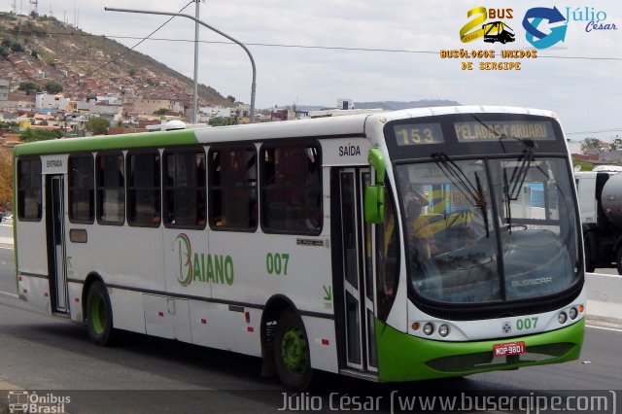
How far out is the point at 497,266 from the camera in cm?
972

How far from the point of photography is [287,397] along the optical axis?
1095 cm

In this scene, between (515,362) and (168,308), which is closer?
(515,362)

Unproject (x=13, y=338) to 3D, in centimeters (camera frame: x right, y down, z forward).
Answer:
(-422, 187, 1612)

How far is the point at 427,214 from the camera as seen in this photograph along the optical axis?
9.68 metres

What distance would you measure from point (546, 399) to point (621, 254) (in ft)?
52.1

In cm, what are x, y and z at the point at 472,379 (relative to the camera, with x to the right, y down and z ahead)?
(168, 179, 1180)

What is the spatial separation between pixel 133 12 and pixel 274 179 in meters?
14.4

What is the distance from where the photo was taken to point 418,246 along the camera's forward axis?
31.5ft

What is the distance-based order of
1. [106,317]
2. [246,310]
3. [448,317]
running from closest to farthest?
[448,317], [246,310], [106,317]

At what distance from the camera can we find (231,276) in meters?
12.1

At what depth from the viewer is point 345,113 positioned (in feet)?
37.0

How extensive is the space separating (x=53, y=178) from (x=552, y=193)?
8.44 m

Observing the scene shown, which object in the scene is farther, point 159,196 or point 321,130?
point 159,196

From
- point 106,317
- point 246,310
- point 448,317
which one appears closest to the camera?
point 448,317

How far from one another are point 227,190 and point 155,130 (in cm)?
290

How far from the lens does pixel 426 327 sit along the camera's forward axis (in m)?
9.47

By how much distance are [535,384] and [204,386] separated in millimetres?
3402

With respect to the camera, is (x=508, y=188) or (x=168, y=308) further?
(x=168, y=308)

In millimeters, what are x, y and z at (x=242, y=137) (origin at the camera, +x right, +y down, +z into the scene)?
(-722, -733, 11992)

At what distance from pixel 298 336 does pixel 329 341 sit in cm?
69

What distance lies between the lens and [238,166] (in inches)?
475

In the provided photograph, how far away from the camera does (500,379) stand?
11.8 meters
